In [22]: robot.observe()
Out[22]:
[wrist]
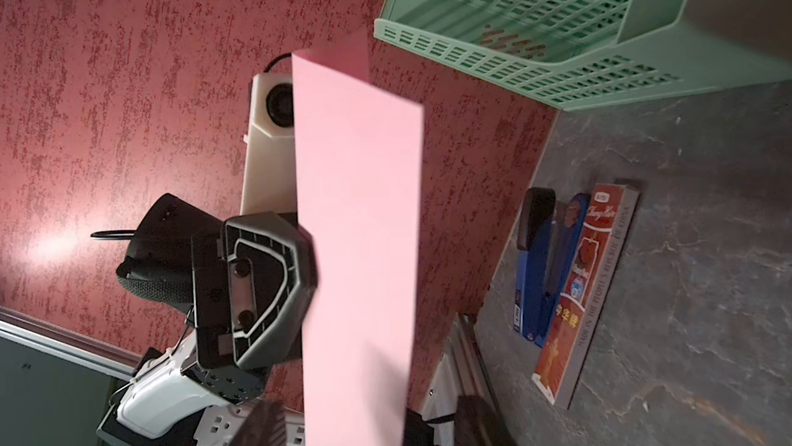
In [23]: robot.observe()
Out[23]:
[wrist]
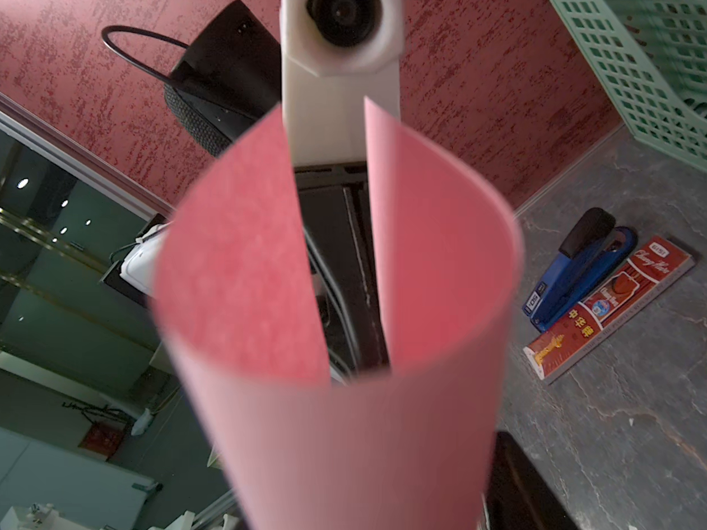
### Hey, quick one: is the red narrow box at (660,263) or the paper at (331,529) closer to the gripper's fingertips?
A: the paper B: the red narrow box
A

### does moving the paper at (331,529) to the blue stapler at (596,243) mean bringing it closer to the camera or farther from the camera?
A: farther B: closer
A

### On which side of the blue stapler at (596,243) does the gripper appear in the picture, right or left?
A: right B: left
B

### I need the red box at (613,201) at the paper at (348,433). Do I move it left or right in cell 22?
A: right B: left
B

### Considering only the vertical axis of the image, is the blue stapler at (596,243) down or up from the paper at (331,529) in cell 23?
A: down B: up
B

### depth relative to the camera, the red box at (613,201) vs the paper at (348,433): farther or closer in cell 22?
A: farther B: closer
A

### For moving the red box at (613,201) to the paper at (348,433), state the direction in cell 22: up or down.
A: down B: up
A

